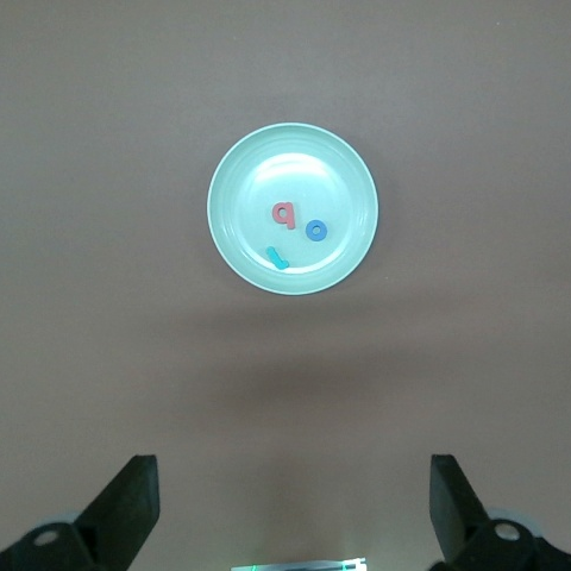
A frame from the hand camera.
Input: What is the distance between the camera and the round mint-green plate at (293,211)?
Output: The round mint-green plate at (293,211) sits about 21.8 in away.
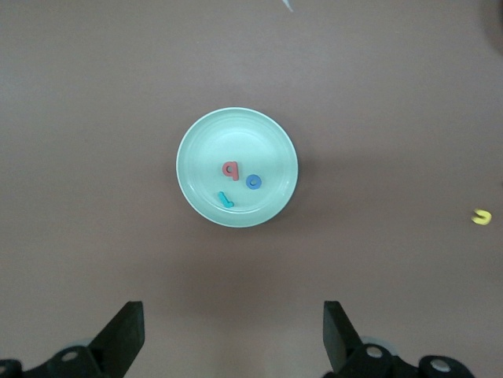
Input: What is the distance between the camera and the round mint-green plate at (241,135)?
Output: The round mint-green plate at (241,135) sits about 19.6 in away.
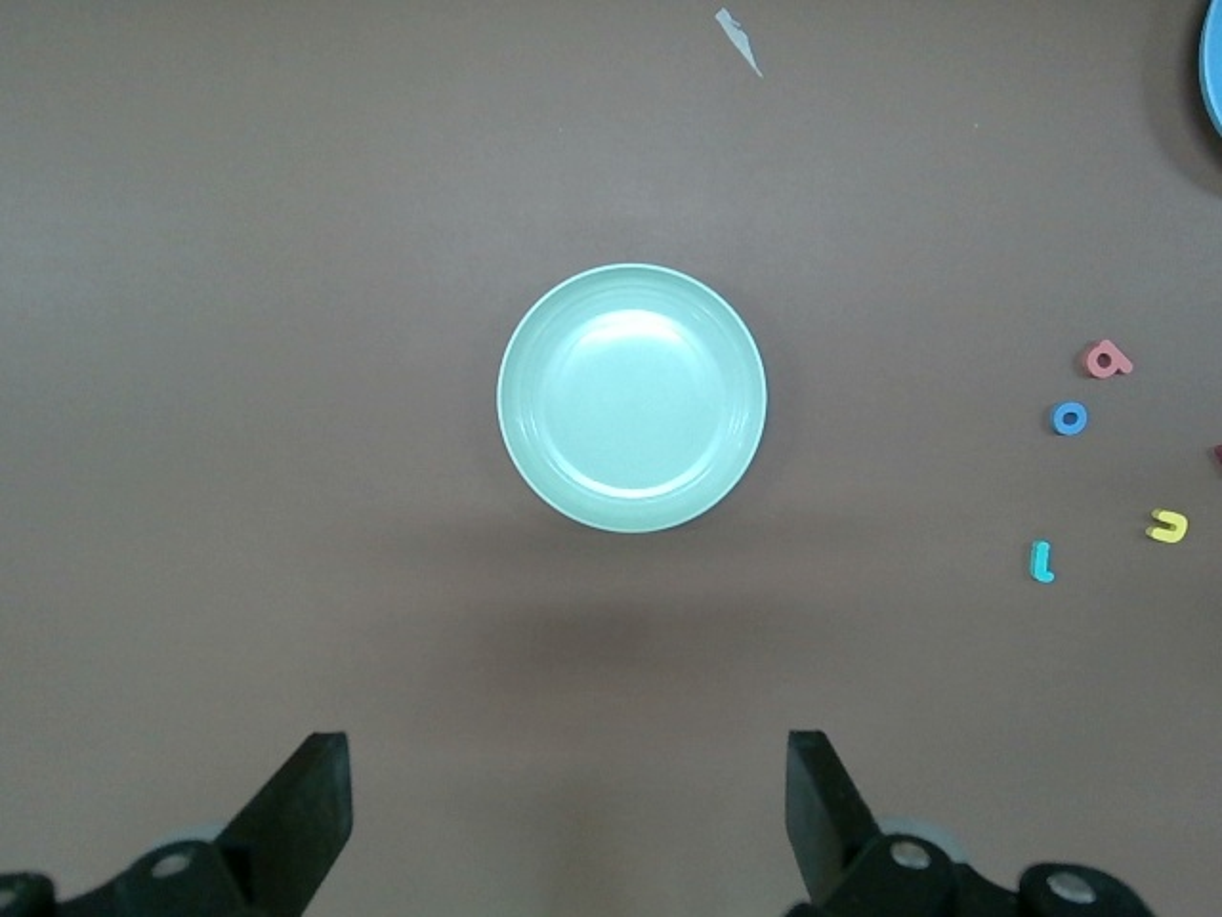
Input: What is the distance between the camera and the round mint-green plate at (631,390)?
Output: The round mint-green plate at (631,390) sits about 22.2 in away.
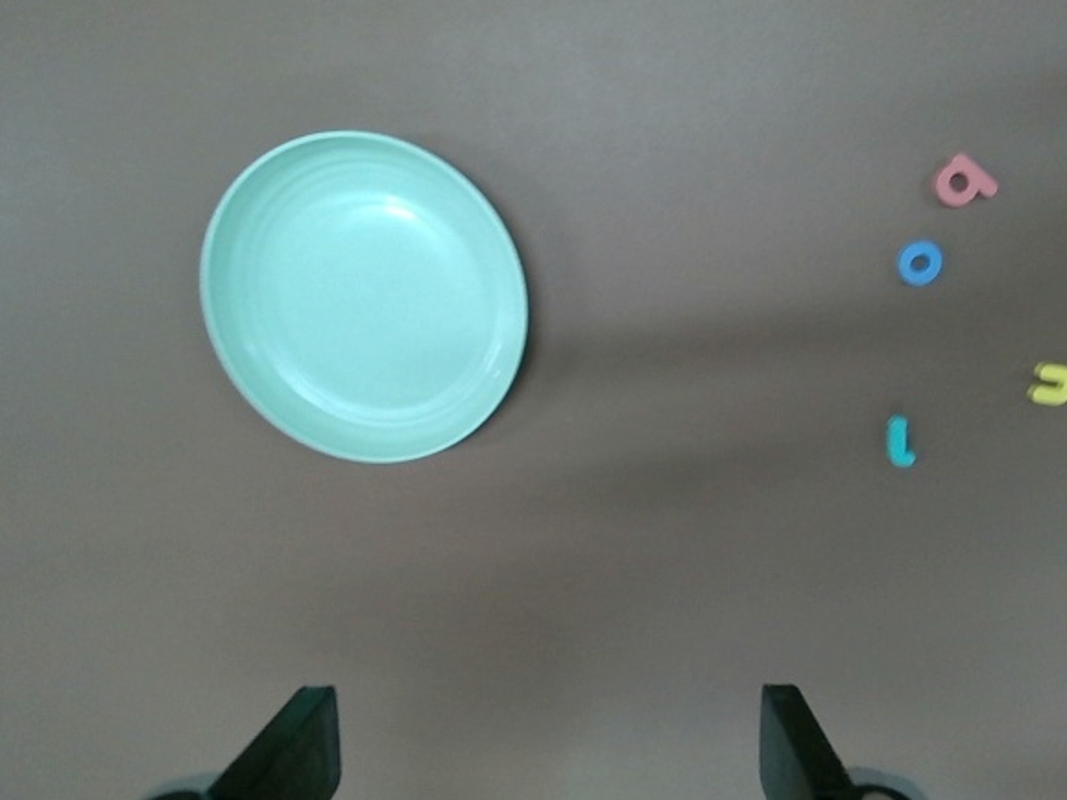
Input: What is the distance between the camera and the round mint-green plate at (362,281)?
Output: The round mint-green plate at (362,281) sits about 17.4 in away.
